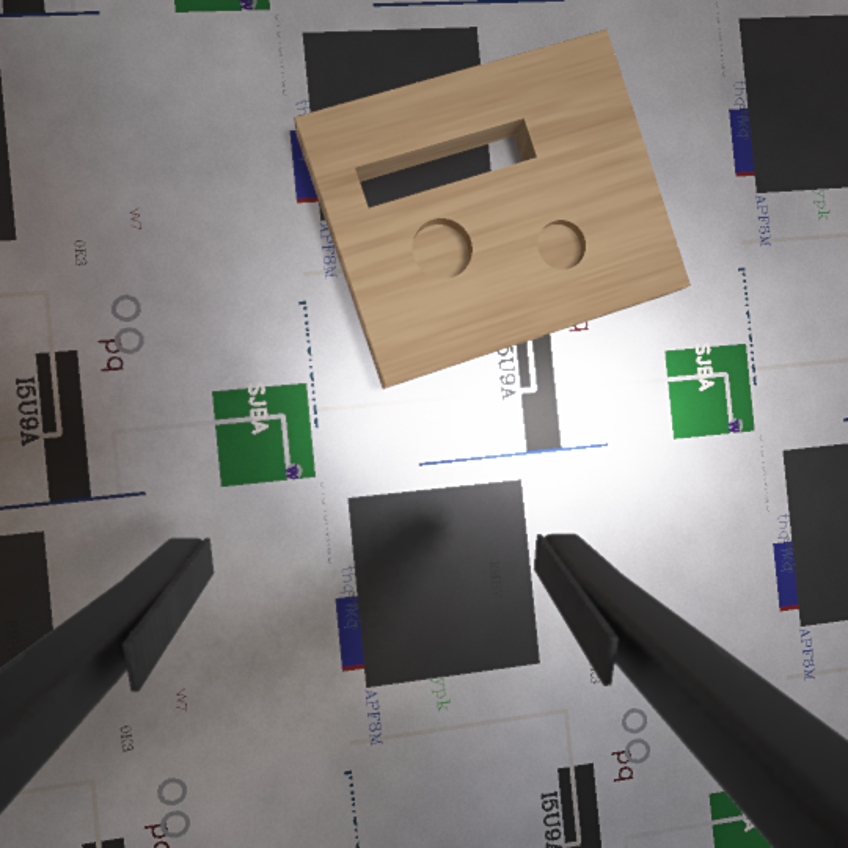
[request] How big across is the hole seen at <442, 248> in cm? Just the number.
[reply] 2.1
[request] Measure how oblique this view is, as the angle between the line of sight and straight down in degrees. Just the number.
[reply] 10
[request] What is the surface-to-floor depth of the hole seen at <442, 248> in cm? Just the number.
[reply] 0.5
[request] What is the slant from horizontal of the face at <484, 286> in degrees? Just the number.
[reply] 0
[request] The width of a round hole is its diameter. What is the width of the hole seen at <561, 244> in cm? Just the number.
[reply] 1.7
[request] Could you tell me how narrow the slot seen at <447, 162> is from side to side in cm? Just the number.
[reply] 1.4
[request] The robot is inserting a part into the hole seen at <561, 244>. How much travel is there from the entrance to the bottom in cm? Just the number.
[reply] 0.3
